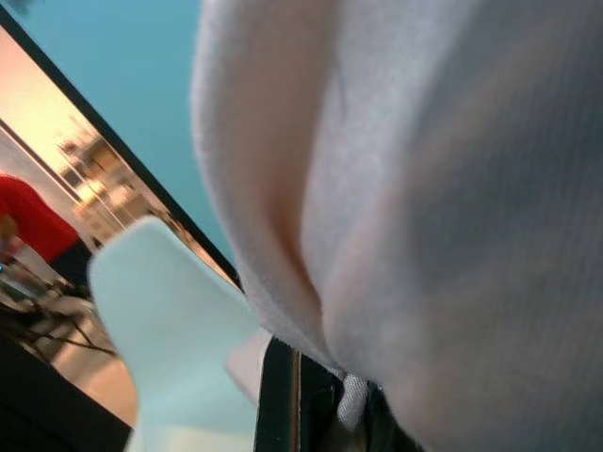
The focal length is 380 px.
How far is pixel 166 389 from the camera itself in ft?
2.701

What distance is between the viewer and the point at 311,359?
0.227 ft

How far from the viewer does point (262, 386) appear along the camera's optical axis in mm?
67

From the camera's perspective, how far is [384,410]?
6.3 cm

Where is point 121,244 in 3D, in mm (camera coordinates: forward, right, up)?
(783, -372, -47)

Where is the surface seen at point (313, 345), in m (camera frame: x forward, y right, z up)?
(0.071, 0.002, -0.023)

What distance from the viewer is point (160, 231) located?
769 millimetres

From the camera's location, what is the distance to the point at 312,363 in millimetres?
70

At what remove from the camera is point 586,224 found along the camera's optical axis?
96mm

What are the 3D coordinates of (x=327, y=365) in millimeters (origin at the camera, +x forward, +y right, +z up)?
(69, 5, -26)

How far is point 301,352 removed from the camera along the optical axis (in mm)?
70

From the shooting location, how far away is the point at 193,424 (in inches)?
31.04
